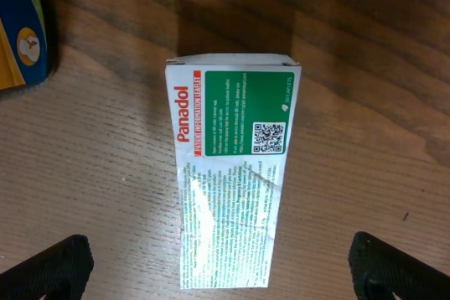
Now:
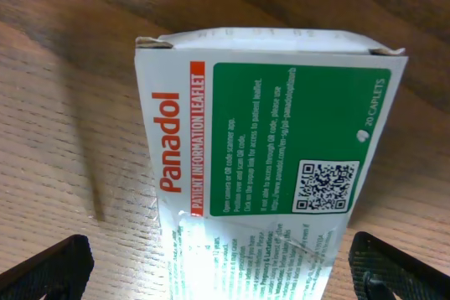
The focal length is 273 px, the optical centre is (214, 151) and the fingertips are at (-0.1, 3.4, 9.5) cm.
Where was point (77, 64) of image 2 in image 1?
[123, 75]
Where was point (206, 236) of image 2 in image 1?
[203, 169]
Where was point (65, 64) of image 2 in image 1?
[116, 76]
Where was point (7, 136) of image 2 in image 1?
[72, 122]
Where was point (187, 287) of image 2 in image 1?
[192, 205]
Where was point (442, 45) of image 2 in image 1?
[339, 60]
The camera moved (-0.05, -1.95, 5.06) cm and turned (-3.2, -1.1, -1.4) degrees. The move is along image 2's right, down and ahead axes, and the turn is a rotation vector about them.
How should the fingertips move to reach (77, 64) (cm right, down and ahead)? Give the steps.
In image 1: (123, 75)
Lens distortion: small
With the camera's turn undone = (123, 75) rotated by (3.2, 1.1, 1.4) degrees = (129, 57)
Shift in x = 129 - 77 = 52 px
Pixels from centre = 129 - 214 = -85 px
Depth = (focal length * move right - pixels from centre * move ahead) / shift = (273 * (-0.05) - (-85) * 5.06) / 52 = (-13.65 - (-430.1)) / 52 = 416.45 / 52 = 8.0 cm
Right of the camera = (x - centre x) * depth / focal length = (77 - 214) * 8.0 / 273 = -4.0 cm
Down from the camera = (y - centre y) * depth / focal length = (64 - 151) * 8.0 / 273 = -2.5 cm
Offset = (right, down, depth) - fingertips = (-4.0, -2.5, 8.0) - (-0.1, 3.4, 9.5) = (-3.9, -5.9, -1.5) cm
Between the fingers? no
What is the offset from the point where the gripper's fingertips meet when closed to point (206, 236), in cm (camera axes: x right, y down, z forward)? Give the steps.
In image 1: (203, 169)
Lens distortion: small
With the camera's turn undone = (203, 169) rotated by (3.2, 1.1, 1.4) degrees = (208, 154)
Shift in y = 154 - 236 = -82 px
Pixels from centre = 154 - 151 = 3 px
Depth = (focal length * move down - pixels from centre * move ahead) / shift = (273 * (-1.95) - 3 * 5.06) / (-82) = (-532.35 - 15.18) / (-82) = -547.53 / (-82) = 6.7 cm
Right of the camera = (x - centre x) * depth / focal length = (206 - 214) * 6.7 / 273 = -0.2 cm
Down from the camera = (y - centre y) * depth / focal length = (236 - 151) * 6.7 / 273 = 2.1 cm
Offset = (right, down, depth) - fingertips = (-0.2, 2.1, 6.7) - (-0.1, 3.4, 9.5) = (-0.1, -1.3, -2.8) cm
Between the fingers? no
